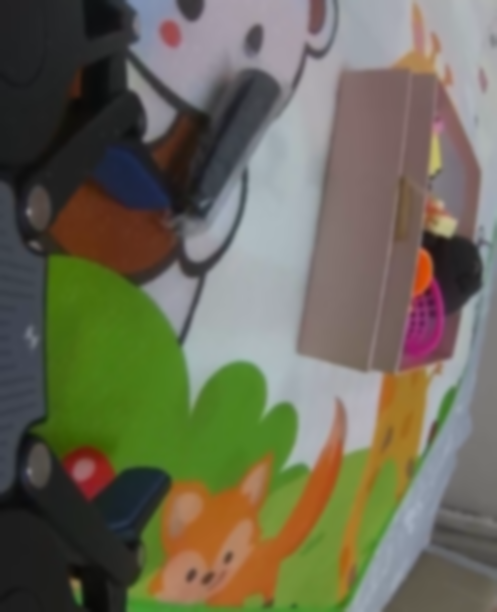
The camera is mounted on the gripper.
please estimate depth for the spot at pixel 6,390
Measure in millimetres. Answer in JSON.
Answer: {"answer_mm": 51}
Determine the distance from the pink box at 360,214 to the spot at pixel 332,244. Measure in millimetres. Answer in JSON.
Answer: {"answer_mm": 26}
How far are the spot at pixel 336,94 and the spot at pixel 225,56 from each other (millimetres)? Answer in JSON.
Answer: {"answer_mm": 112}
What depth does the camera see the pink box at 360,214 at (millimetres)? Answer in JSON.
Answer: {"answer_mm": 254}
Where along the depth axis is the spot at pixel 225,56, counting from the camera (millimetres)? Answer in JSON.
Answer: {"answer_mm": 178}
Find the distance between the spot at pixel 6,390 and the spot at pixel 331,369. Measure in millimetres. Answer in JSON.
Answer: {"answer_mm": 289}
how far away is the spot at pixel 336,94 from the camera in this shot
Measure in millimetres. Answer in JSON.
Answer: {"answer_mm": 264}
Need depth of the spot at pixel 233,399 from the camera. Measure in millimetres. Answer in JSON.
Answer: {"answer_mm": 228}
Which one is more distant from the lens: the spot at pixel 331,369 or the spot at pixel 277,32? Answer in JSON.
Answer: {"answer": "spot at pixel 331,369"}
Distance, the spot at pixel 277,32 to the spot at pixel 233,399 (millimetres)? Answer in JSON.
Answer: {"answer_mm": 201}
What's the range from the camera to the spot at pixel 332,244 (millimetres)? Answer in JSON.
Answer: {"answer_mm": 265}
